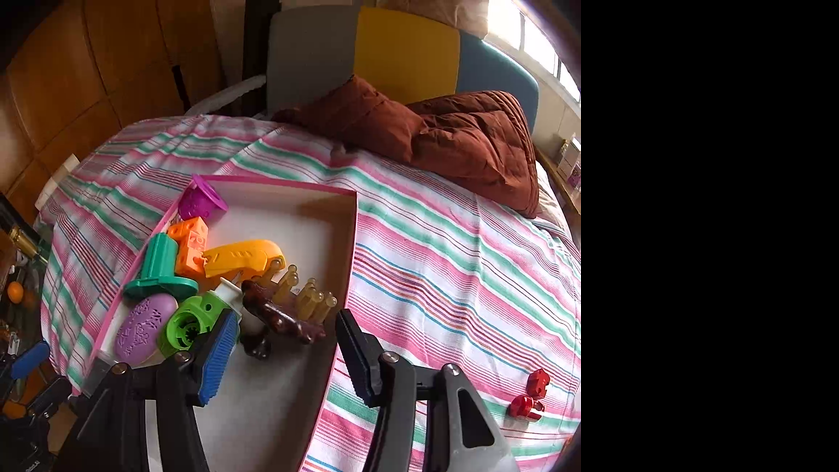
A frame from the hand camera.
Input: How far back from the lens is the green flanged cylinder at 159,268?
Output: About 16.6 centimeters.
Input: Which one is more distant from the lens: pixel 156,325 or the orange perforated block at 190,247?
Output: The orange perforated block at 190,247 is deeper.
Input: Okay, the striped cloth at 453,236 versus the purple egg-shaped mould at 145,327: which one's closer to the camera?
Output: The purple egg-shaped mould is closest.
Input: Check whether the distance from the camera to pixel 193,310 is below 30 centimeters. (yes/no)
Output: Yes
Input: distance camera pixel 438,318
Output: Estimated at 16.2 centimeters.
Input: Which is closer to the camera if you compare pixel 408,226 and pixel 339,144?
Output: That's pixel 408,226.
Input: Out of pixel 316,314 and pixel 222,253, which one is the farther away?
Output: My answer is pixel 222,253.
